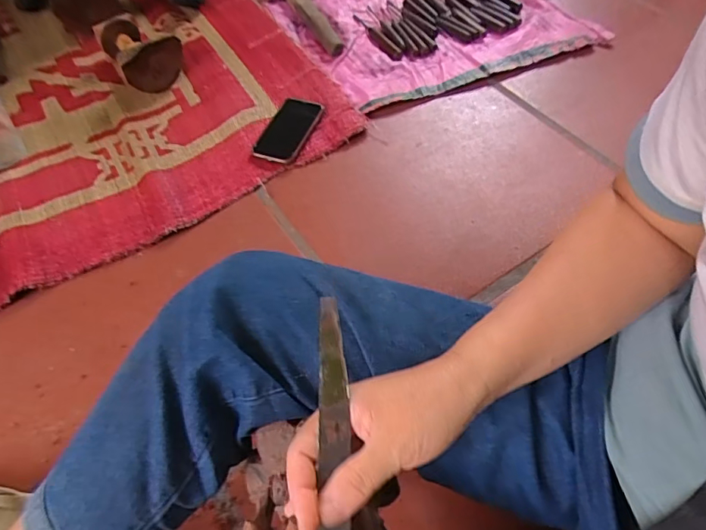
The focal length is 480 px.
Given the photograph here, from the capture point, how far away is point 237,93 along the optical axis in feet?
2.81

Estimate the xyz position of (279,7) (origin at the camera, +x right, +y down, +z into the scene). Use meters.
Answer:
(-0.156, -0.544, 1.008)

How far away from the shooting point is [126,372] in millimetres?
360

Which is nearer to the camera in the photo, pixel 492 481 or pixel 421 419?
pixel 421 419

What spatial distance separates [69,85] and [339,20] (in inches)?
21.32

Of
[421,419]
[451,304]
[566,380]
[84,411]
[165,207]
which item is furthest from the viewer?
[165,207]

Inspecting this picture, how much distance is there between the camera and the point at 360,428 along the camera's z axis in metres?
0.28

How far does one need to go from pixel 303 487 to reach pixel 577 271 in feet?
0.72

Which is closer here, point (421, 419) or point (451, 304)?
point (421, 419)

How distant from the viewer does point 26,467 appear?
0.51 meters

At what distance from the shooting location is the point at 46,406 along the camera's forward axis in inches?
21.63

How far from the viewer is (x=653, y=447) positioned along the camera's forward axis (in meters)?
0.29

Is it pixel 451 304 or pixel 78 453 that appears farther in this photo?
pixel 451 304

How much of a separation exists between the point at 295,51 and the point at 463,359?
0.82 metres

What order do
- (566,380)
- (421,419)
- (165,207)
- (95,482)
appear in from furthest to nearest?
(165,207), (566,380), (95,482), (421,419)

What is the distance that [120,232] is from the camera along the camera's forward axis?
2.266 ft

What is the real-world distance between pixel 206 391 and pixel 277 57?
76.6 cm

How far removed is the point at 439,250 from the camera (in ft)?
2.27

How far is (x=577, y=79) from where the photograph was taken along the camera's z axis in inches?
36.22

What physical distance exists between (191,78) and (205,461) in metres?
0.75

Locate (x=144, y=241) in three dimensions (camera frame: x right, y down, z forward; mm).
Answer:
(-299, -34, 683)

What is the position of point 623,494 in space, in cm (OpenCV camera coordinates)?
(17.7, 15.0, 31.1)

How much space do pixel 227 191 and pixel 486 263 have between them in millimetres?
407
